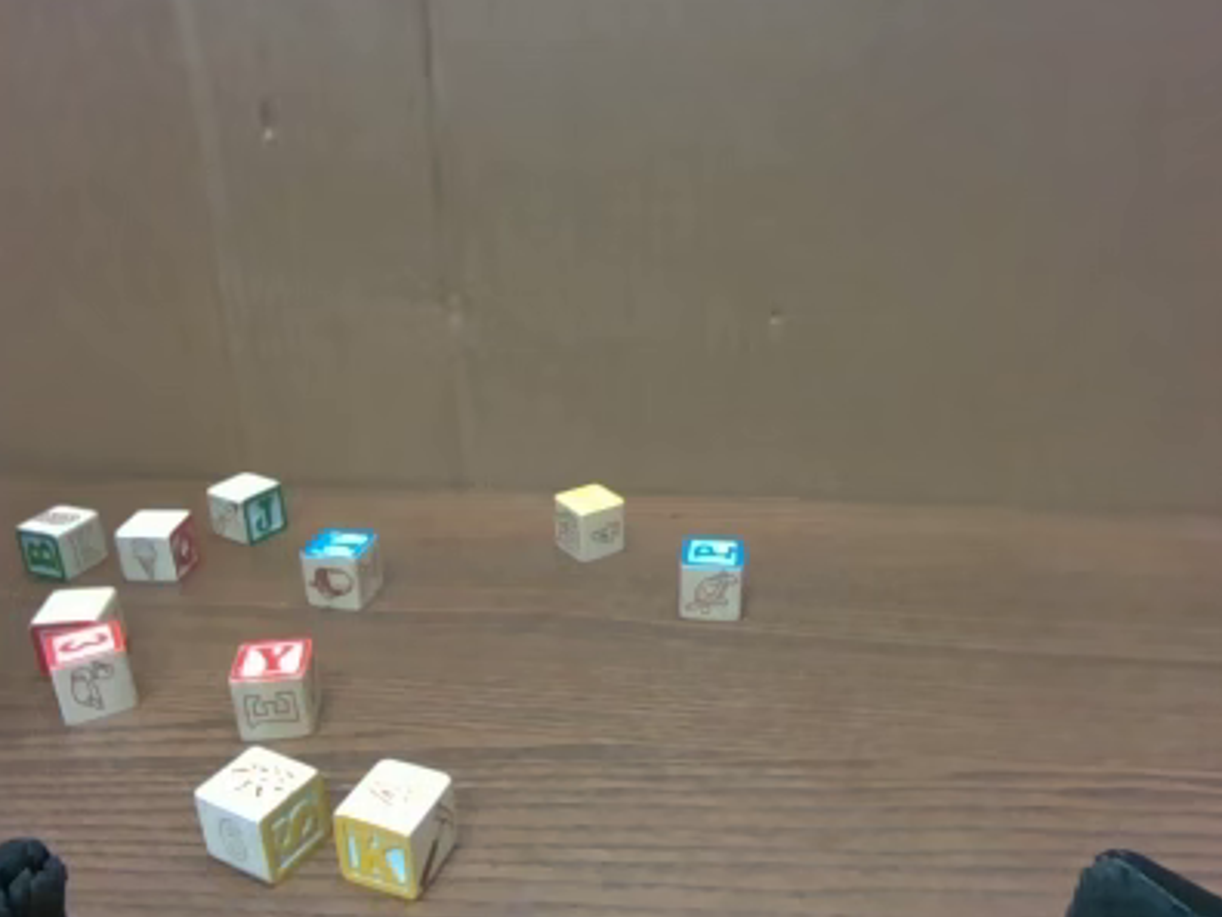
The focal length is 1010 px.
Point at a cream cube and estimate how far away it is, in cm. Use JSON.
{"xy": [263, 798], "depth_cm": 33.5}
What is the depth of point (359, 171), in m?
0.575
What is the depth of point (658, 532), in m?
0.587
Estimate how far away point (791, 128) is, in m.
0.534
